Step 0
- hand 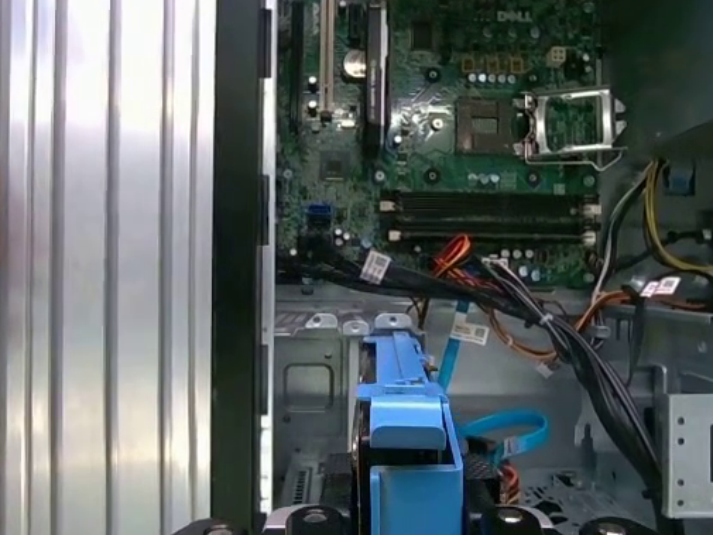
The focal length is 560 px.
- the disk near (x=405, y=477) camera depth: 126 mm
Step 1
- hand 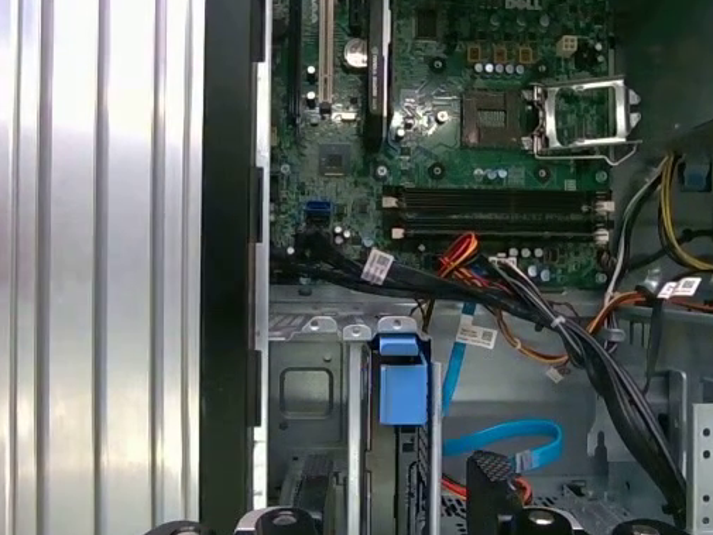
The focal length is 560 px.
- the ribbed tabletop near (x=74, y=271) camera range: 398 mm
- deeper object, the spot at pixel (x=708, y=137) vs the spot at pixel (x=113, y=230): the spot at pixel (x=113, y=230)
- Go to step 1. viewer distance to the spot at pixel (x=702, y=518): 249 mm
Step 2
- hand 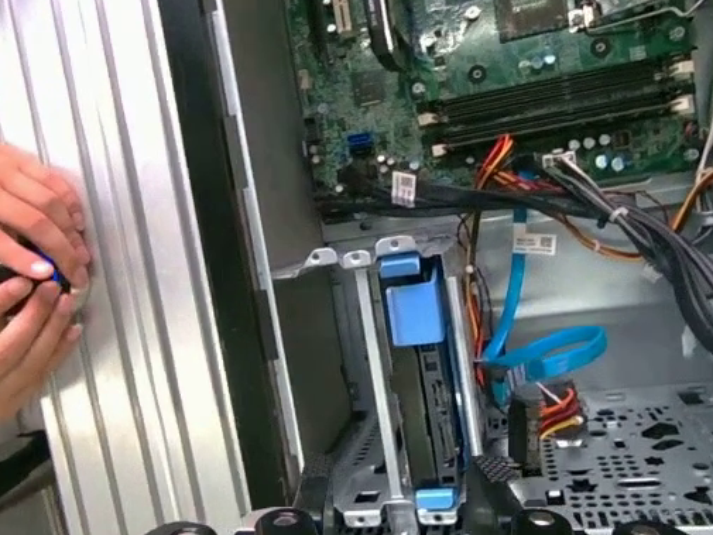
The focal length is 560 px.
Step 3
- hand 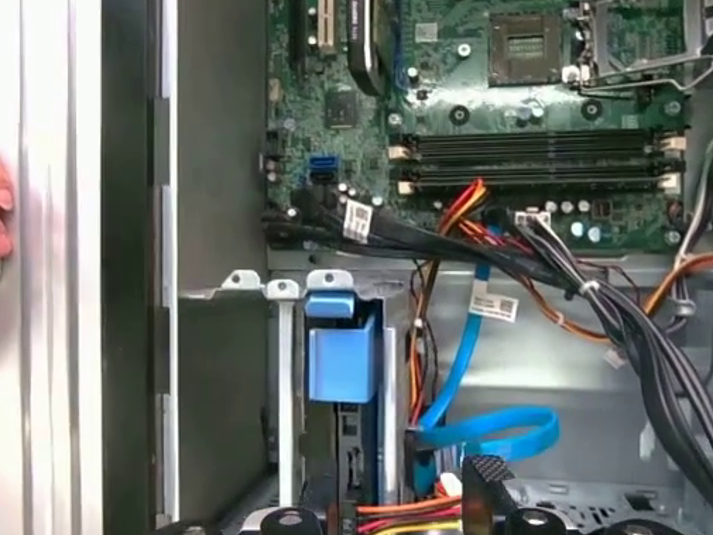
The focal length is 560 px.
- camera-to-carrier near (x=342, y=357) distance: 203 mm
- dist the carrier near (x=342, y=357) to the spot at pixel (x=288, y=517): 93 mm
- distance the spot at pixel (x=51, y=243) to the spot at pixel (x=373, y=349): 308 mm
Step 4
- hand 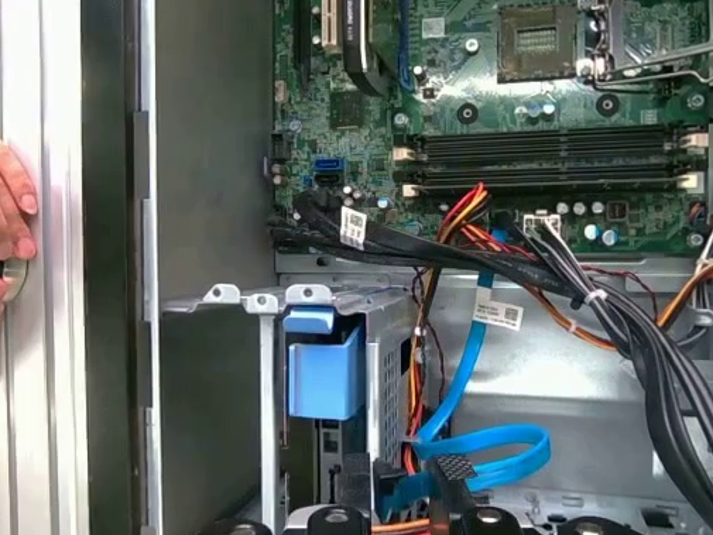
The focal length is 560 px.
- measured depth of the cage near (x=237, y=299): 205 mm
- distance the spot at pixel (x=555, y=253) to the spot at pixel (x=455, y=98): 117 mm
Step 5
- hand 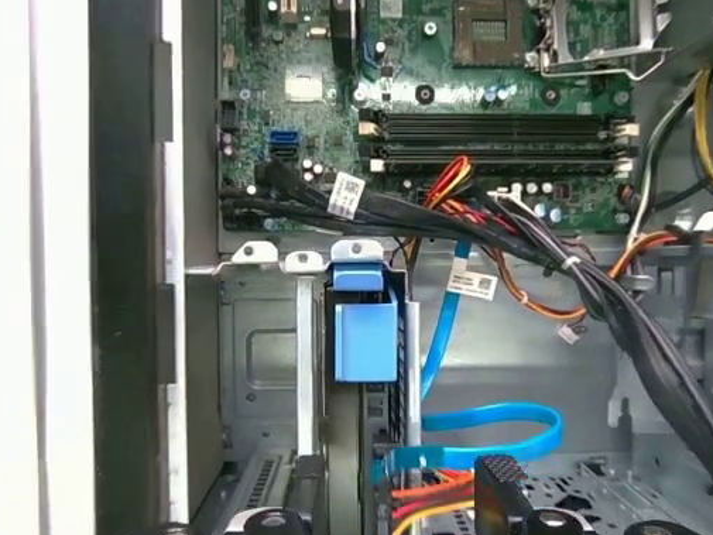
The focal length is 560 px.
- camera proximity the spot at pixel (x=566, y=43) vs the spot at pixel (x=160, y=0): the spot at pixel (x=160, y=0)
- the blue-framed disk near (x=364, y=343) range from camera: 189 mm
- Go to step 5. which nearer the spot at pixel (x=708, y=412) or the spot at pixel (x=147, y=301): the spot at pixel (x=147, y=301)
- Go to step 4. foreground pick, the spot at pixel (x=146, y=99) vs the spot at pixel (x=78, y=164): the spot at pixel (x=146, y=99)
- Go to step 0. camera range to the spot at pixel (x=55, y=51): 416 mm
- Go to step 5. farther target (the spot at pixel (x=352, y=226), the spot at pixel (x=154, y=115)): the spot at pixel (x=352, y=226)
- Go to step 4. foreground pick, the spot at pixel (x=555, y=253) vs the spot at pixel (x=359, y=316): the spot at pixel (x=359, y=316)
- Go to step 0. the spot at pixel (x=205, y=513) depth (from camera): 417 mm
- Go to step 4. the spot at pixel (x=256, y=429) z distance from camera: 331 mm
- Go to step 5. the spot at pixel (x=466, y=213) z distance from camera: 282 mm
